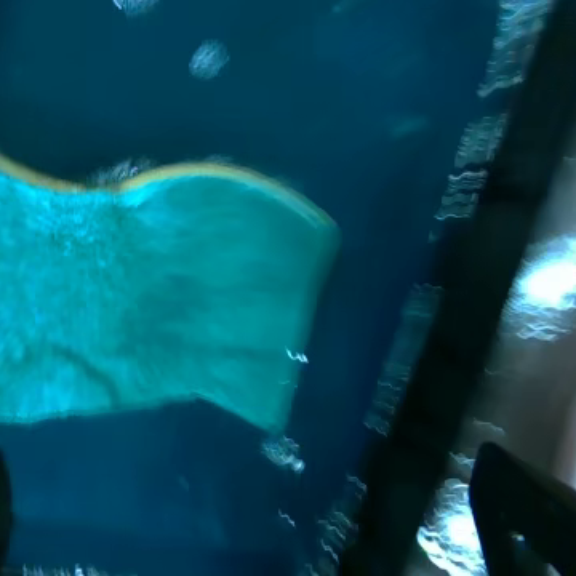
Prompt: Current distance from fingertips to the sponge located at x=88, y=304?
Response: 6.0 centimeters

